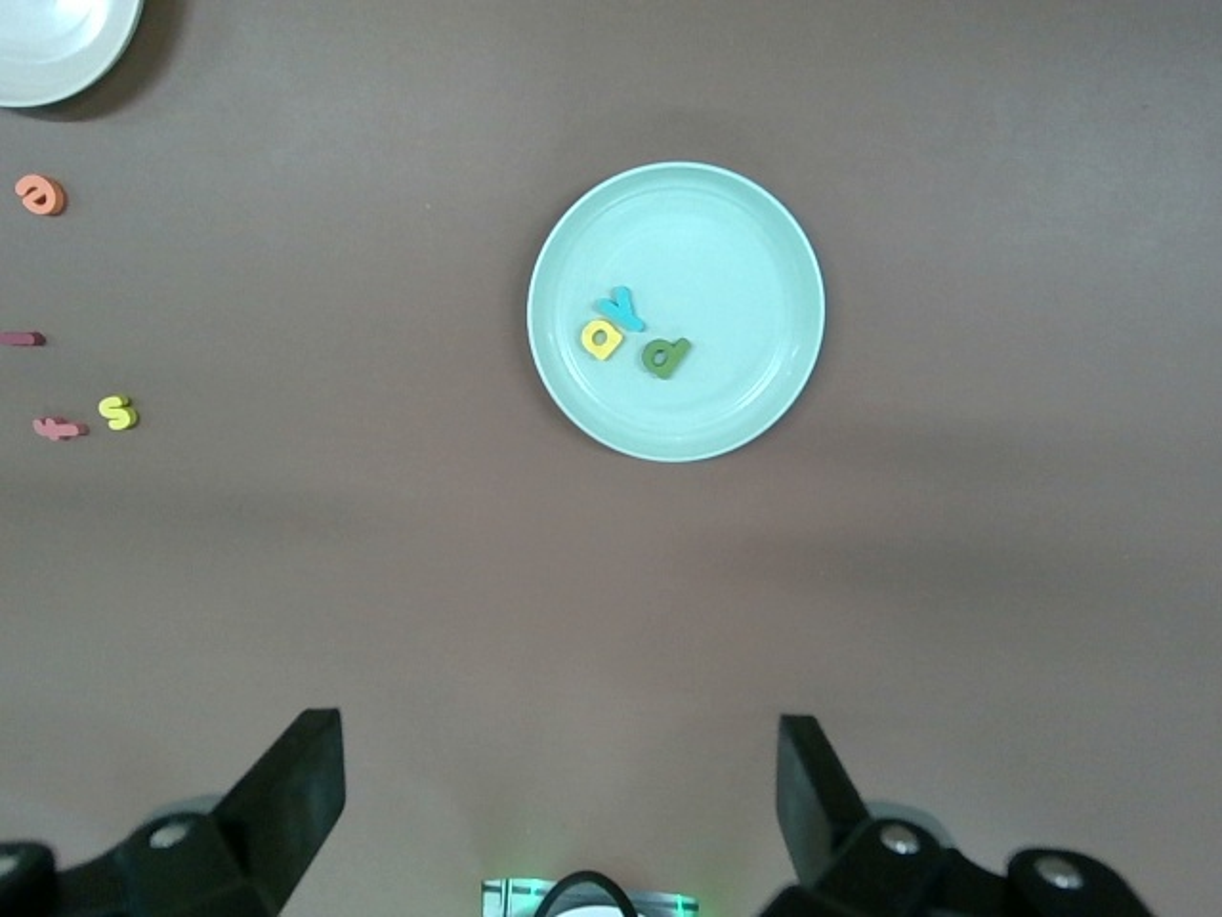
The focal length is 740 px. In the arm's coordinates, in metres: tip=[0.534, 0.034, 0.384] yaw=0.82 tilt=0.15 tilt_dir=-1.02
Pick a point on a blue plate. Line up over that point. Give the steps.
Blue plate: pixel (718, 268)
Going straight down, the gripper lands at: (616, 407)
Gap right in the image: about 0.071 m
Gap up in the image: about 0.096 m
Image right, in the arm's axes = (cos(yaw), sin(yaw)) = (cos(0.82), sin(0.82)) = (0.682, 0.731)
Image up, in the arm's axes = (-sin(yaw), cos(yaw)) = (-0.731, 0.682)
Move = gap right * image right + gap up * image up = 0.071 * (0.682, 0.731) + 0.096 * (-0.731, 0.682) = (-0.022, 0.117) m
Target = tip + move = (0.534, 0.034) + (-0.022, 0.117) = (0.512, 0.151) m
Length of the move = sqrt((-0.022)^2 + 0.117^2) = 0.119 m
Lined up before the move (within 0.02 m)? 0.119 >= 0.02, so no
